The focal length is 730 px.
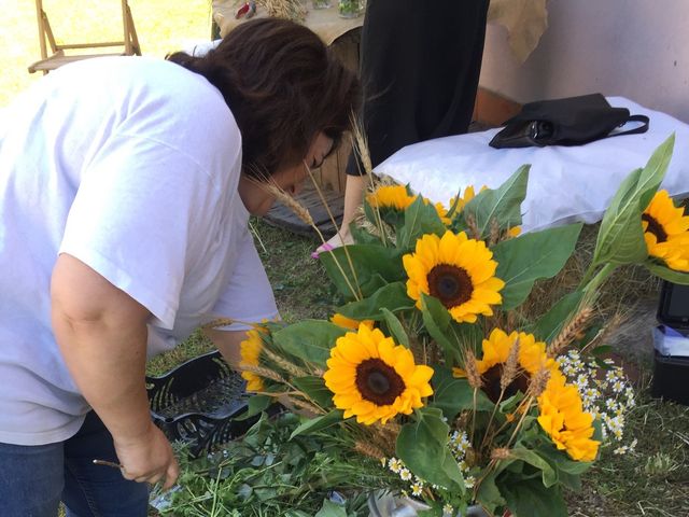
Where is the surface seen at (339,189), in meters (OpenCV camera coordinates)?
(-0.02, -0.33, 3.43)

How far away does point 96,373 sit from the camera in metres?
0.88

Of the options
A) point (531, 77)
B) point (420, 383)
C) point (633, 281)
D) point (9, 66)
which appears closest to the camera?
point (420, 383)

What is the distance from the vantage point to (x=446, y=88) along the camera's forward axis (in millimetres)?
2773

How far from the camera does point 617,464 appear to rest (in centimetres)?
178

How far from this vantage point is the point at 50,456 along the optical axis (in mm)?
1127

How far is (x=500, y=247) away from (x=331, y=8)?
2.71m

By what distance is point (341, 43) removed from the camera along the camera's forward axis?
3.00 metres

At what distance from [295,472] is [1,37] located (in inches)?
266

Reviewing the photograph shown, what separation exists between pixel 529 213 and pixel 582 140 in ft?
1.17

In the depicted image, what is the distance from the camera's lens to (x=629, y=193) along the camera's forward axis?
729 mm

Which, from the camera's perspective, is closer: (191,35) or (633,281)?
(633,281)

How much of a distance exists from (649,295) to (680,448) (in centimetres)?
55

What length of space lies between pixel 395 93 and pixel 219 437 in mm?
1493

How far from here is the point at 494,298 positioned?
662 mm

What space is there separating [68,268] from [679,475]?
60.9 inches

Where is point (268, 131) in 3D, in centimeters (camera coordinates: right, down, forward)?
(-11, -18, 102)

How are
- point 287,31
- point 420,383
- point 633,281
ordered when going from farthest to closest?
point 633,281 > point 287,31 > point 420,383

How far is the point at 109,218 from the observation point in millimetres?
812

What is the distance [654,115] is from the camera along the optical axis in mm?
2186

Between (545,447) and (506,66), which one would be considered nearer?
(545,447)

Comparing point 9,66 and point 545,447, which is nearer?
point 545,447

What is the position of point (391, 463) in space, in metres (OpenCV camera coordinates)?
(0.04, 0.20, 0.70)
